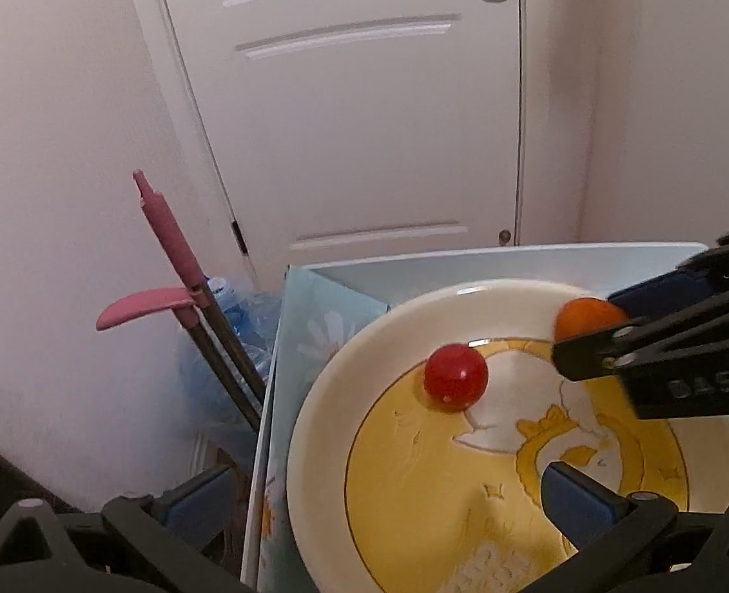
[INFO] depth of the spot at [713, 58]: 519 mm
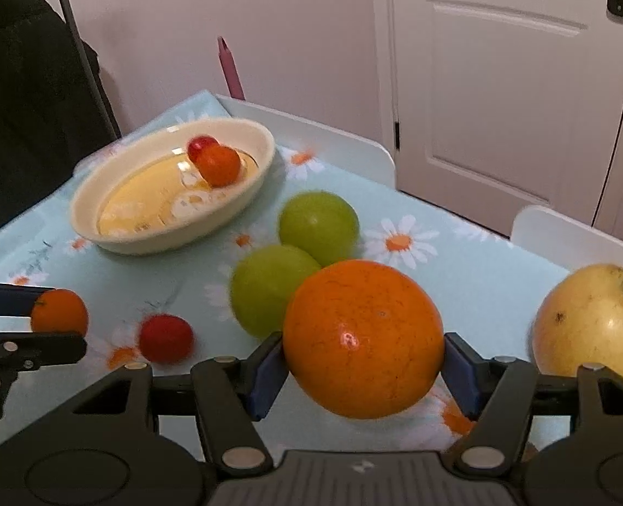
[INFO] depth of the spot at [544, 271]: 234 mm
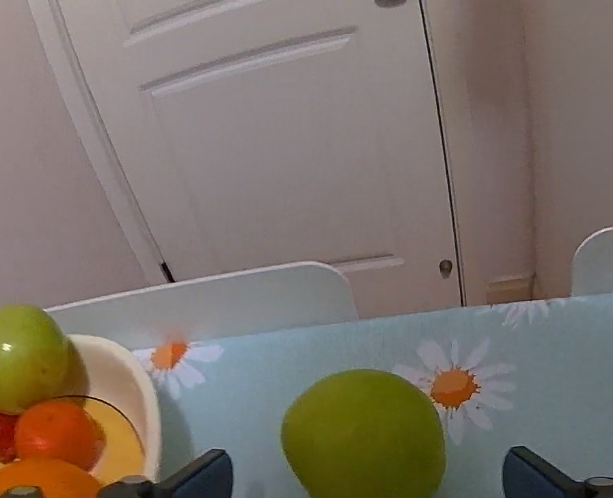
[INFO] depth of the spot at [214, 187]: 1216 mm
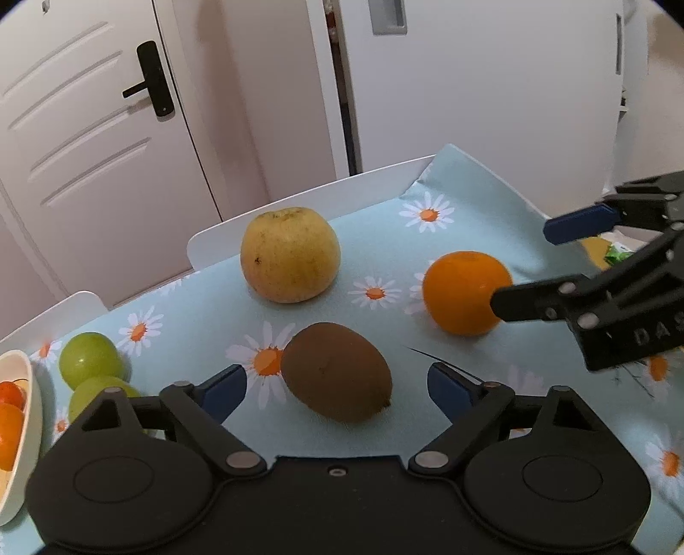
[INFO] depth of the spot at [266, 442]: 164 mm
